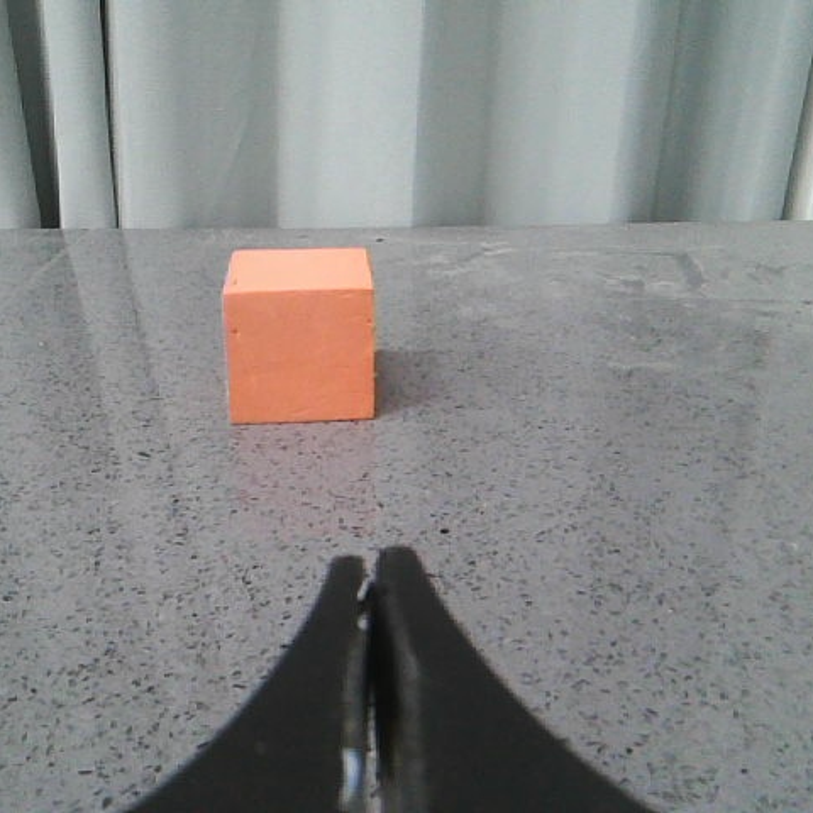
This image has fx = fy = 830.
how much further does the gripper need to advance to be level with the orange cube at pixel (x=302, y=334)
(Unit: cm) Digits only. -> 22.5
Looking at the image, is the orange cube at pixel (x=302, y=334) situated on the gripper's left or right? -> left
